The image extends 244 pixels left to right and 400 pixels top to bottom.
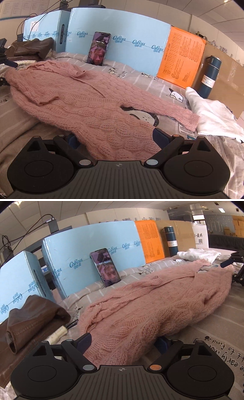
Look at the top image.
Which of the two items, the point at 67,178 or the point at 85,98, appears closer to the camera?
the point at 67,178

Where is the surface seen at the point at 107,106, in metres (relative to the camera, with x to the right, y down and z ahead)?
(-0.019, 0.008, 0.208)

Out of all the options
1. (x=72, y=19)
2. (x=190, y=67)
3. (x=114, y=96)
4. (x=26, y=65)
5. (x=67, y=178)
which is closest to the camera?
(x=67, y=178)

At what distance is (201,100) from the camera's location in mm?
277

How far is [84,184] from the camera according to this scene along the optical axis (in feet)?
0.129

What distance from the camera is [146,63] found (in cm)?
49.5

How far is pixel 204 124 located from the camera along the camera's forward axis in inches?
8.48

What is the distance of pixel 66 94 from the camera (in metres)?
0.211

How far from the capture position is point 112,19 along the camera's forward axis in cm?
40.9

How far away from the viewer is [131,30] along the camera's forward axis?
0.428 meters

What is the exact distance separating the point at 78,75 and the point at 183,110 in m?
0.302

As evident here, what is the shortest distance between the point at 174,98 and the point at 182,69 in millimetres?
256

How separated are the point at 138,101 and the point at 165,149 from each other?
191 mm

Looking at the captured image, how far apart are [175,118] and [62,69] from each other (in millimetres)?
354

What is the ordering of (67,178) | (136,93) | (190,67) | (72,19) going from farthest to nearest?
(190,67)
(72,19)
(136,93)
(67,178)

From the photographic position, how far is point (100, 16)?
0.403 metres

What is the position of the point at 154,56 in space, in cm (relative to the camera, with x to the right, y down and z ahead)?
(16.4, -20.7, 47.7)

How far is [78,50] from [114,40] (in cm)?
18.7

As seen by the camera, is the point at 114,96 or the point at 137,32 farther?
the point at 137,32

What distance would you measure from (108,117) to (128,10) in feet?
14.724

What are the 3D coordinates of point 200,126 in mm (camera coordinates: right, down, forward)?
(198, 60, 220)

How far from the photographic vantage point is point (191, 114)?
0.826 ft

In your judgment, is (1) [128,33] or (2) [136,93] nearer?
(2) [136,93]
